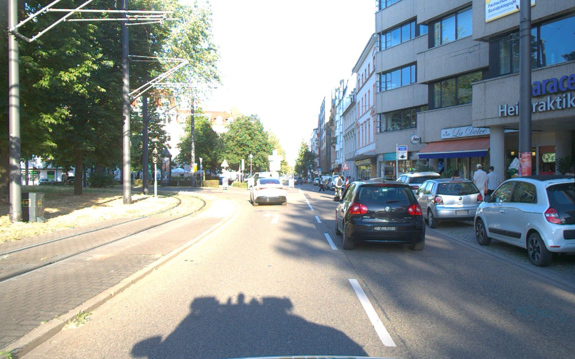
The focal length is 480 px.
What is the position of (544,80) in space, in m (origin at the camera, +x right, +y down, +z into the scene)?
(10.09, -3.66, 19.34)

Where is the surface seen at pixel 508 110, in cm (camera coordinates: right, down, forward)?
(934, -274, 2093)

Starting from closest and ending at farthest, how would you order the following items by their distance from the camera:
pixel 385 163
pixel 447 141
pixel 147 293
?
1. pixel 147 293
2. pixel 447 141
3. pixel 385 163

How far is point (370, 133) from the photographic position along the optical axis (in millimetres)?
55571

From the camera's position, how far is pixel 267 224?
1573 cm

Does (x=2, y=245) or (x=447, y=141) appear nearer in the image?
(x=2, y=245)

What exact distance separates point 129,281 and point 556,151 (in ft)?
78.1

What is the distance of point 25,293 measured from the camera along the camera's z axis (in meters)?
6.20

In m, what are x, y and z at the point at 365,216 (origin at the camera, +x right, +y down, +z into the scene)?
(1.46, 0.76, 9.66)

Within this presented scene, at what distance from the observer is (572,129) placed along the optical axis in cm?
2452

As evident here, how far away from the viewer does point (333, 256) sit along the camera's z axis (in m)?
9.52

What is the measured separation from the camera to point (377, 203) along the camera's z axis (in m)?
9.66

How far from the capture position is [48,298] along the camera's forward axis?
5.93 m

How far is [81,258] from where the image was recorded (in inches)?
353

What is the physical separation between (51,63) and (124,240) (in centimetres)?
1063

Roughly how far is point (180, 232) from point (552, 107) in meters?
15.1

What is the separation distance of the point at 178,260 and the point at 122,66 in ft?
62.3

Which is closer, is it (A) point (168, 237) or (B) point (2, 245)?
(B) point (2, 245)

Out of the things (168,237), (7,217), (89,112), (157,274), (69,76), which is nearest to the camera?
(157,274)

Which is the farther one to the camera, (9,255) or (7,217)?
(7,217)

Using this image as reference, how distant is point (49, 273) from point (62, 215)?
10.1 metres

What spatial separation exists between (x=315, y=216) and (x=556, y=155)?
14.0m

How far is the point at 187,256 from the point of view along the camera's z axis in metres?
9.50
